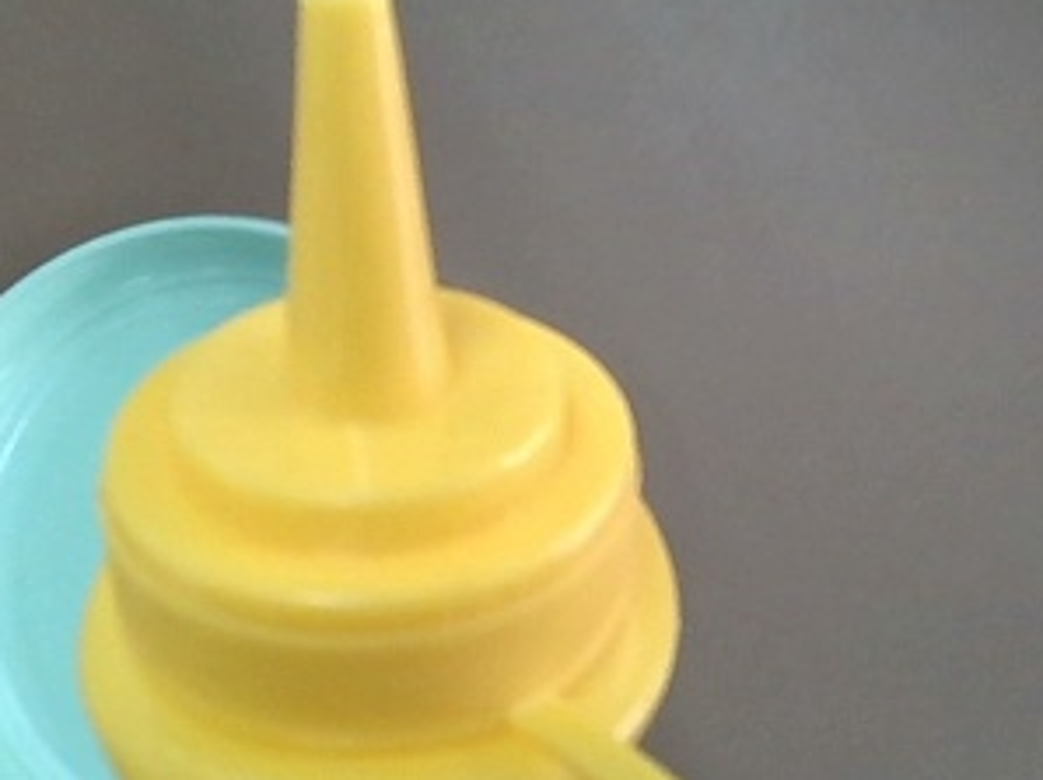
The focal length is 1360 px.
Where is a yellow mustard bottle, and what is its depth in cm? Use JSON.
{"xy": [383, 536], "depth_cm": 8.4}
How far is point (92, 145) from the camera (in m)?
0.417
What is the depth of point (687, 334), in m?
0.376
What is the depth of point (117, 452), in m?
0.091
